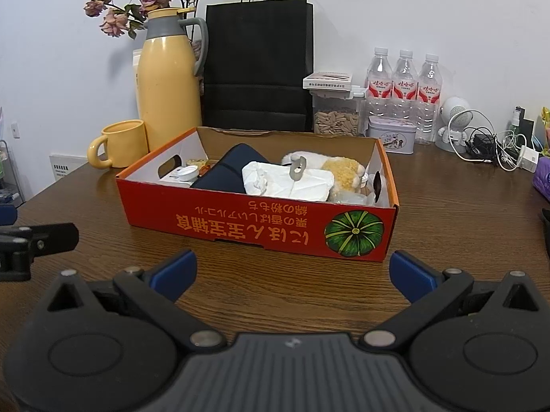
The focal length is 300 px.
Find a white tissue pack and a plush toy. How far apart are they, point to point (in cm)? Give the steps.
White tissue pack: at (263, 179), depth ≈ 34.1 cm
Plush toy: at (347, 172), depth ≈ 35.3 cm
Offset in the image plane ≈ 10.0 cm
Depth offset = 35.3 − 34.1 = 1.2 cm
Distance = √(offset in the image plane² + depth offset²) = √(10.0² + 1.2²) = 10.1 cm
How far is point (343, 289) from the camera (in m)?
0.266
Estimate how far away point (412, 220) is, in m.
0.376
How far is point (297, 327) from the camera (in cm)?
22.5
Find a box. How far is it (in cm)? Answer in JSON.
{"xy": [276, 224], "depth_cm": 29.6}
